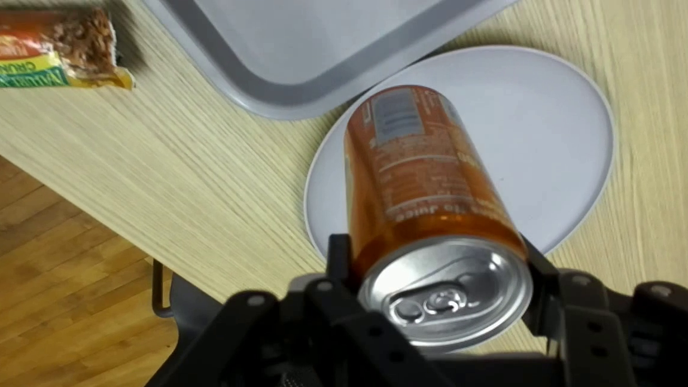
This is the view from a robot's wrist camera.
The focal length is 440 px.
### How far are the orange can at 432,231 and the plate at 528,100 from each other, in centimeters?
26.4 cm

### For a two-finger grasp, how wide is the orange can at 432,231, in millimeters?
50 mm

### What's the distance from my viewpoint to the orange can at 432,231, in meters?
0.118 m

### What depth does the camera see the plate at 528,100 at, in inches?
13.2 in

